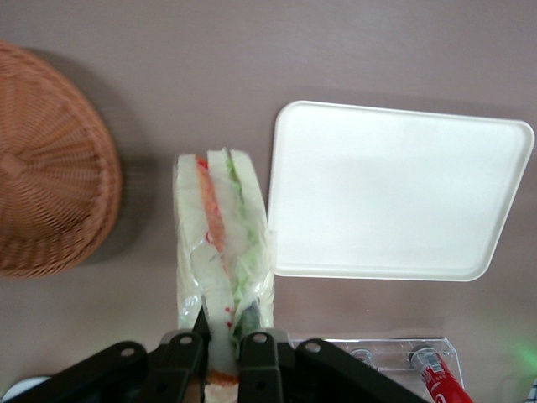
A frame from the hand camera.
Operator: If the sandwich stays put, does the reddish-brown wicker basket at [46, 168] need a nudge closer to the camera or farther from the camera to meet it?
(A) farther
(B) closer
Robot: B
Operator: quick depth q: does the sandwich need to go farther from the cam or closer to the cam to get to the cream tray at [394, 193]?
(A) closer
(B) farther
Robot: B
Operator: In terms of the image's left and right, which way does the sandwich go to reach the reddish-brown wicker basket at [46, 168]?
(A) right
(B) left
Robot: B
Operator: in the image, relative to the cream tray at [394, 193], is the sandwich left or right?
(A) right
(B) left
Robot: B
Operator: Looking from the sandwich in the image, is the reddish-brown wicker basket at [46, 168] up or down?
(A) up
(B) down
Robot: A
